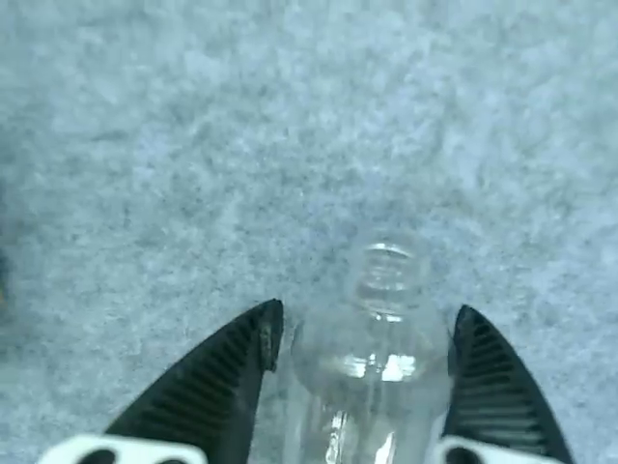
deeper of the point at [45, 446] and the point at [22, 152]: point at [45, 446]
sensor-to-point at [443, 147] distance (metres): 0.109
Euclidean distance the point at [45, 446] to the point at [443, 147] (metres): 0.167
the point at [394, 180] distance to camera (metres): 0.112
lens-to-point at [314, 304] distance (metres): 0.124
camera range to the point at [48, 26] (metres): 0.101
distance from camera to the point at [95, 134] (metres): 0.110
